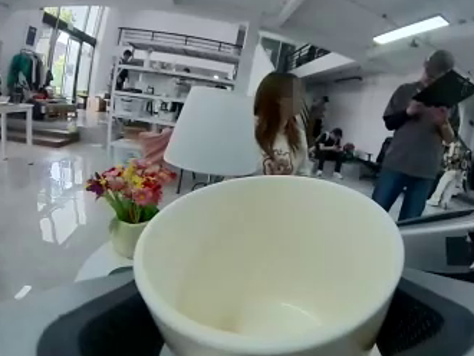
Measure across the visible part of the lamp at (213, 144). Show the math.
Real size ≈ 16.9 cm
Edges: (208, 174), (225, 90)
Size in the image = √((225 − 208)² + (174 − 90)²) = 86 px
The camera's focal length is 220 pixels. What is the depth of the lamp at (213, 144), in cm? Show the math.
Distance from the camera = focal length × real size / size in the image = 220 × 16.9 / 86 = 43.2 cm
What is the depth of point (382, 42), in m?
2.754
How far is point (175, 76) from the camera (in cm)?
316.3
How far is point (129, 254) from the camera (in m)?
0.380
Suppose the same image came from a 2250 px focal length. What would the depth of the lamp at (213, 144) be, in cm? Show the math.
Distance from the camera = focal length × real size / size in the image = 2250 × 16.9 / 86 = 442.2 cm
